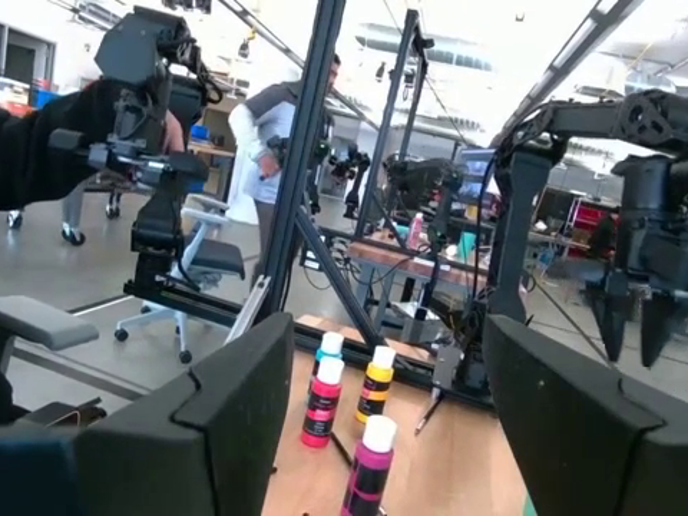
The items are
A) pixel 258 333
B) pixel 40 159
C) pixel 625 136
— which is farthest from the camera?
pixel 40 159

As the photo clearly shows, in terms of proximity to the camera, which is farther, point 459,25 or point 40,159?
point 459,25

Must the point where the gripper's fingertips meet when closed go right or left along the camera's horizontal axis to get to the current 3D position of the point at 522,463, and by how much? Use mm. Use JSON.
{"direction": "right", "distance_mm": 22}

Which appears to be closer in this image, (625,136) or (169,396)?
(169,396)

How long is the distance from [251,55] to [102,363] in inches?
155.60

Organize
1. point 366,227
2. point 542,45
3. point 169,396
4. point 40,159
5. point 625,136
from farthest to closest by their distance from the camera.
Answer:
point 542,45 → point 366,227 → point 40,159 → point 625,136 → point 169,396

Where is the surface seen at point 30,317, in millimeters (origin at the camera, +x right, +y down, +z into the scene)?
(-578, 110, 862)

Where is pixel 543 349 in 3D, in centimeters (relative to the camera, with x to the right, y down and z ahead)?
(3.7, 1.7, 8.5)

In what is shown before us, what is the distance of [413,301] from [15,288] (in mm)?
2629

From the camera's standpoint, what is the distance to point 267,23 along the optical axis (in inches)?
195.40

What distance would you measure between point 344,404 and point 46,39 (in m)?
5.553

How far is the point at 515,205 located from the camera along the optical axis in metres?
0.699

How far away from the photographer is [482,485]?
52.9 cm

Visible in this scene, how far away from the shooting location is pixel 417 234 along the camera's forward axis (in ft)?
7.724

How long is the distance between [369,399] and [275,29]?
5.158 meters

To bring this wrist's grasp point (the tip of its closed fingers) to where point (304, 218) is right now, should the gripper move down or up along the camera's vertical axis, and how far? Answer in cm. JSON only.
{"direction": "up", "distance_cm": 8.3}

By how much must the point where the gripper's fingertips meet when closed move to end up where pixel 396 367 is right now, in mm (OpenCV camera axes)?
(74, 162, 657)

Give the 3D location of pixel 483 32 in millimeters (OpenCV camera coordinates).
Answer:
(1372, -2214, 4508)

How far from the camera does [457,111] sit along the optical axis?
489.4 centimetres

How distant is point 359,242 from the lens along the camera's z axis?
2.166 metres

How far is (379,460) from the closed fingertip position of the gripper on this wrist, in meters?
0.340

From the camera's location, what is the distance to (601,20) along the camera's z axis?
276.7cm

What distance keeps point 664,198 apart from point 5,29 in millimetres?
5818

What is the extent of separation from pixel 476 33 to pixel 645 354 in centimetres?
477.6

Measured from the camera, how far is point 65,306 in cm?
275.0

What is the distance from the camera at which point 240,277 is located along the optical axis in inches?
101.83

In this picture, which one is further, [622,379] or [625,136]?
[625,136]
